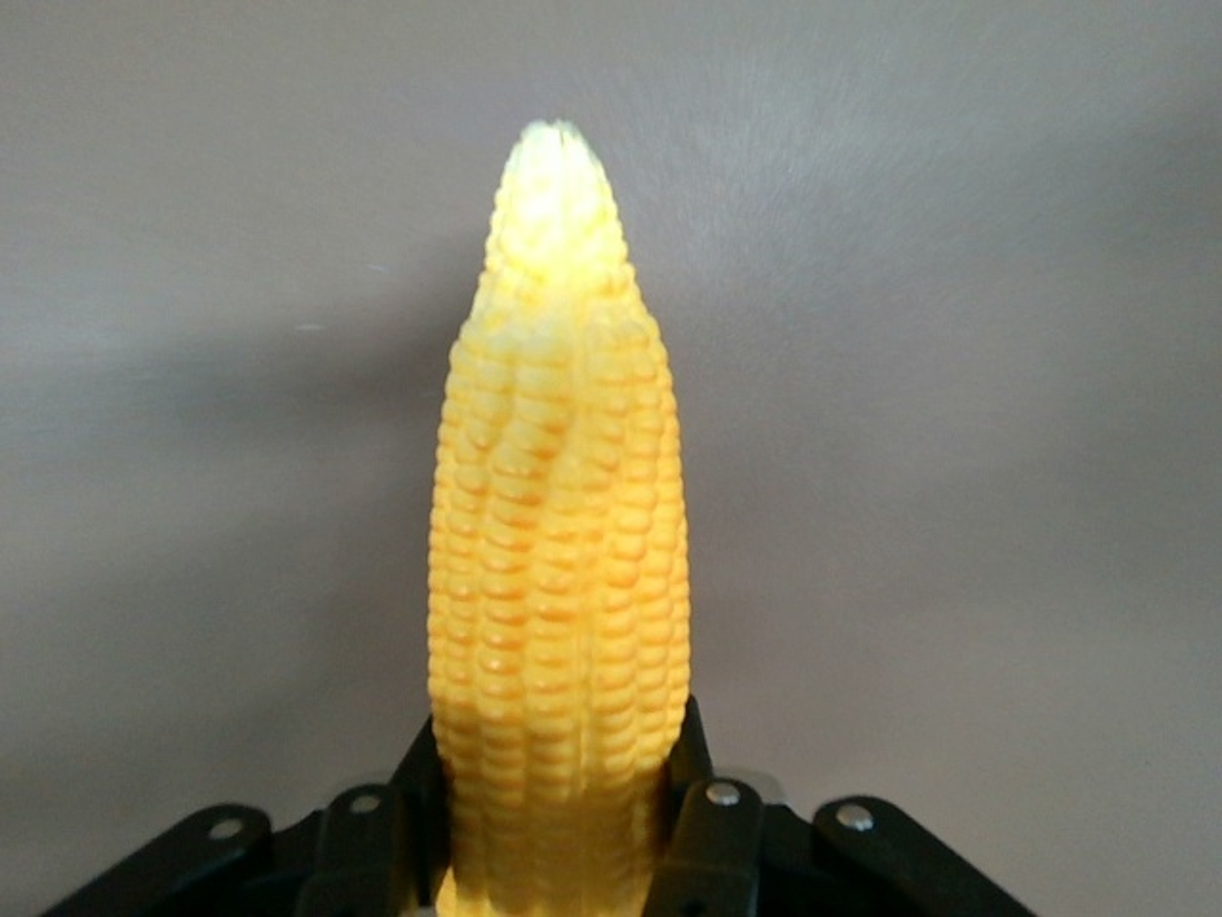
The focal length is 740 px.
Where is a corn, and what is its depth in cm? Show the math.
Location: (558, 530)
Edge pixels: (432, 520), (684, 520)
Apparent size = 684 - 432 = 252 px
True size ≈ 4.1 cm
Distance = focal length * true size / apparent size = 740 * 4.1 / 252 = 12.0 cm
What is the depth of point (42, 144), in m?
0.18
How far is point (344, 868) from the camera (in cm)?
9.2
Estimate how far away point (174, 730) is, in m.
0.22
